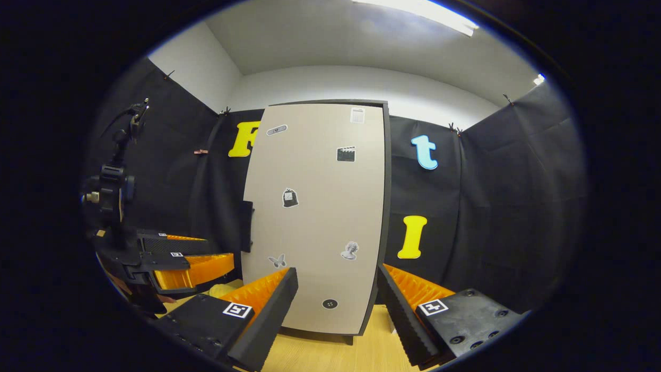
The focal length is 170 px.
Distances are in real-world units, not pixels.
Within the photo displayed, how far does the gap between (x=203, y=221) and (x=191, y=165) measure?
45.9cm

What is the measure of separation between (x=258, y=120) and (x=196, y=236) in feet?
3.445

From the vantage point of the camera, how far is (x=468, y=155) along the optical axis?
86.0cm

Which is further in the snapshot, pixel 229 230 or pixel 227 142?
pixel 227 142

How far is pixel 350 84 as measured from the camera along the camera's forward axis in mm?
1276

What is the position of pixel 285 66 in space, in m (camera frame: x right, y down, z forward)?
(-0.490, -1.474, 1.361)

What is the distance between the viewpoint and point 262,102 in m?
1.243

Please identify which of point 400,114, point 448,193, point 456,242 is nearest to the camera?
point 456,242

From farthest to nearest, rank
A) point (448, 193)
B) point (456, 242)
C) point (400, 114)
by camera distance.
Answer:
point (400, 114) → point (448, 193) → point (456, 242)

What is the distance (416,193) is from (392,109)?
2.568 feet

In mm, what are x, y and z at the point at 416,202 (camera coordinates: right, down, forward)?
(537, 116, 956)

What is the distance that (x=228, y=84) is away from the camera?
3.936 feet

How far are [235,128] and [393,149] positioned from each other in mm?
1159

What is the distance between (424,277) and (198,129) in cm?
201.1

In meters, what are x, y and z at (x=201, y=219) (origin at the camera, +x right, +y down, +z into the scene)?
(-0.889, 0.253, 0.897)

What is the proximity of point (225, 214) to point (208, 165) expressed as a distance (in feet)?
1.456

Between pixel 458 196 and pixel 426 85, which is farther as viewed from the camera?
pixel 426 85

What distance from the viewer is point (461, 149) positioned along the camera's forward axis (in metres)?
0.946

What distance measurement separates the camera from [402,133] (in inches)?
41.54

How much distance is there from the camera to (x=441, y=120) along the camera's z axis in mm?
1129

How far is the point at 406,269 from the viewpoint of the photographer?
0.878m

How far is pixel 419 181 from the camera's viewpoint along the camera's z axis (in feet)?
3.215

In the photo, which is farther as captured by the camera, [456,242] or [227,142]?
[227,142]
